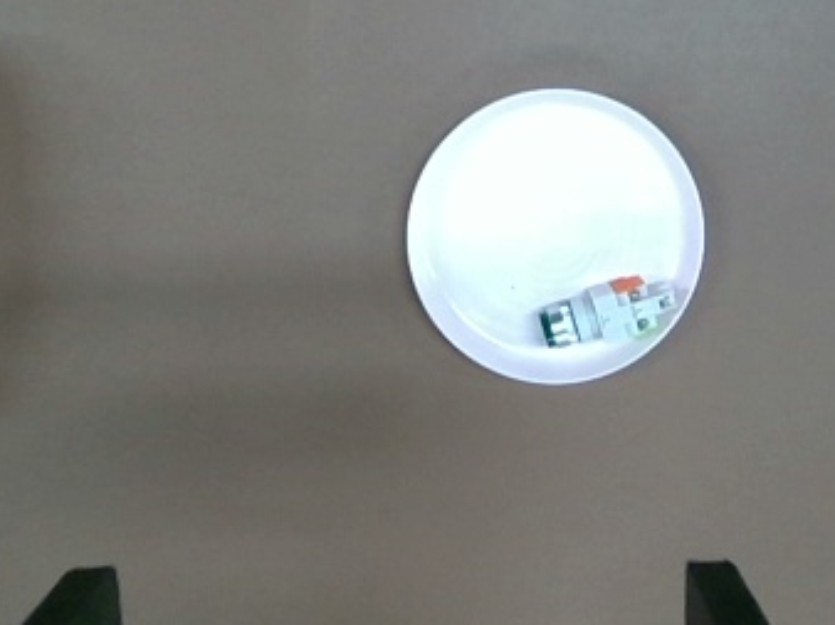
<question>What does the white plate measure across?</question>
<answer>Probably around 7.3 inches.</answer>
<question>Say the depth of the white plate.</question>
<answer>I'd estimate 23.9 inches.</answer>
